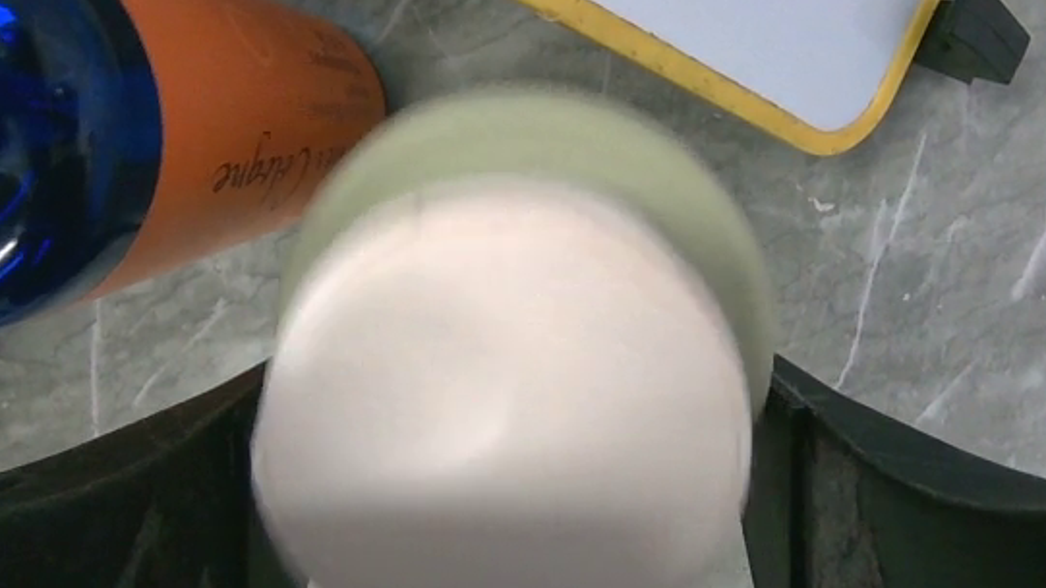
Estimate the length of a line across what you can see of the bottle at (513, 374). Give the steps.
True size ≈ 4.9 cm
Endpoints: (279, 330), (750, 420)
Size in pixels = √((750 − 279)² + (420 − 330)²) = 480 px
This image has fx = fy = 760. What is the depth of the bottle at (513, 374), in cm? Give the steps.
Depth = focal length × true size ÷ size in pixels = 760 × 4.9 ÷ 480 = 7.8 cm
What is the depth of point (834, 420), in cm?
9.9
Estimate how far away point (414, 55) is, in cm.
21.5
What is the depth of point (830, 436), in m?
0.094
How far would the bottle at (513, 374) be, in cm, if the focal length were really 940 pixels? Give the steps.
Depth = focal length × true size ÷ size in pixels = 940 × 4.9 ÷ 480 = 9.6 cm
